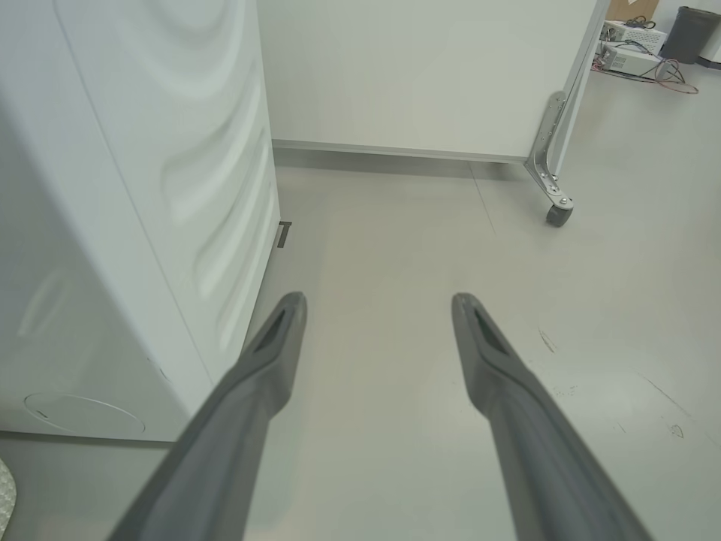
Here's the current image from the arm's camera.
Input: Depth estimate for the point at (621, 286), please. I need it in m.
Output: 0.706 m
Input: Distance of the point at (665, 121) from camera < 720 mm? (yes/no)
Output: no
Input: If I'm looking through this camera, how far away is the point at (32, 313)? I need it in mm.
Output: 250 mm
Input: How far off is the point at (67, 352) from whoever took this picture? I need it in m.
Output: 0.282 m
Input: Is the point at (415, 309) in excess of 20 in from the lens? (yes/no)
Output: yes
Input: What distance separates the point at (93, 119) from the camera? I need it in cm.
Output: 21.5 cm
